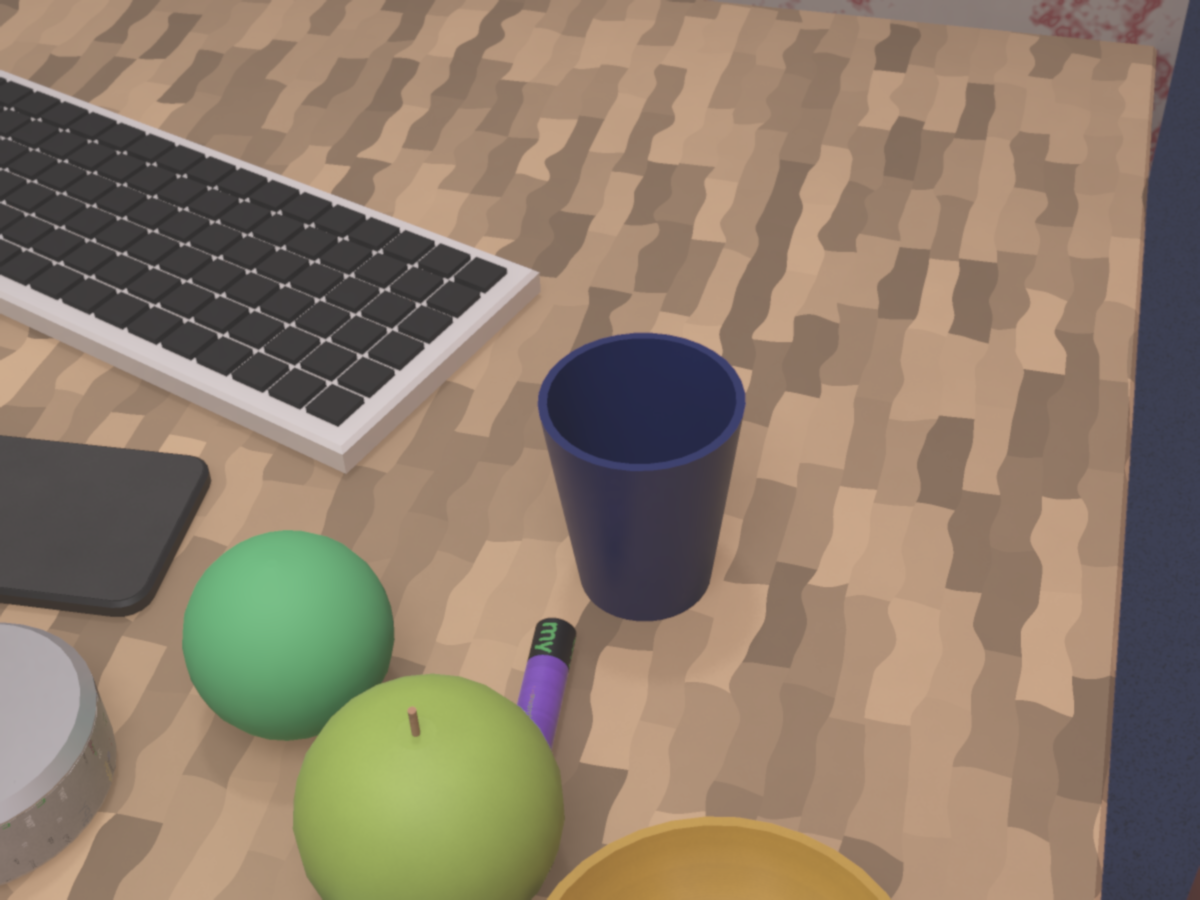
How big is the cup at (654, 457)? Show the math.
Physical span ≈ 9.7 cm
Opposite edges: (624, 334), (692, 606)
Span in the image = √((692 − 624)² + (606 − 334)²) = 280 px
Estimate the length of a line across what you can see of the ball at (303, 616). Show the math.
Physical span ≈ 6.4 cm
Opposite edges: (203, 699), (367, 564)
Span in the image = √((367 − 203)² + (699 − 564)²) = 212 px
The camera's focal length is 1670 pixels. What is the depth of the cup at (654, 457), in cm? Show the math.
Depth = focal length × physical span / span in the image = 1670 × 9.7 / 280 = 57.9 cm
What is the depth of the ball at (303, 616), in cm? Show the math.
Depth = focal length × physical span / span in the image = 1670 × 6.4 / 212 = 50.4 cm
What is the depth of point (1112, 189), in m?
0.75
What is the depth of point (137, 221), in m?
0.73
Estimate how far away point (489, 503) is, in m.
0.62
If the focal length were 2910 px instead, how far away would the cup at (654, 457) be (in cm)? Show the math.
Depth = focal length × physical span / span in the image = 2910 × 9.7 / 280 = 100.8 cm
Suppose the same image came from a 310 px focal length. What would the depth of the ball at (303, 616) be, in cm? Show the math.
Depth = focal length × physical span / span in the image = 310 × 6.4 / 212 = 9.4 cm
